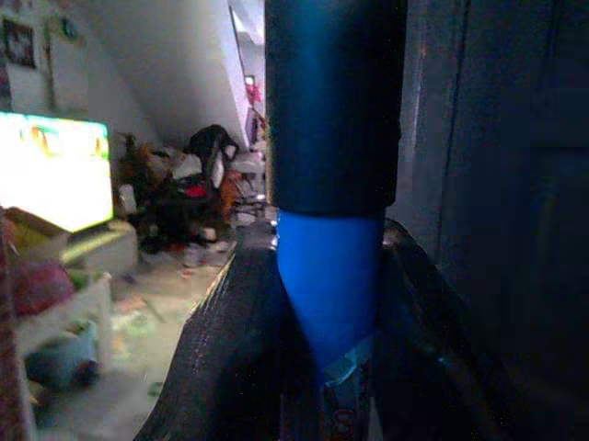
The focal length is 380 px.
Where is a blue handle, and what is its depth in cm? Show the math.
Position in the image: (329, 295)
Opposite edges: (288, 296), (373, 300)
Size in pixels = sqrt((373 - 288)^2 + (300 - 296)^2) = 85 px
Physical size ≈ 1.6 cm
Depth = focal length * physical size / size in pixels = 380 * 1.6 / 85 = 7.2 cm
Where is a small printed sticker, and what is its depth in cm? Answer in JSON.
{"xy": [345, 404], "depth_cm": 7.3}
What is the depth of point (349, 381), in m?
0.072
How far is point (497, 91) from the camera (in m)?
0.569
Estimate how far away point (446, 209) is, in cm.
64.9
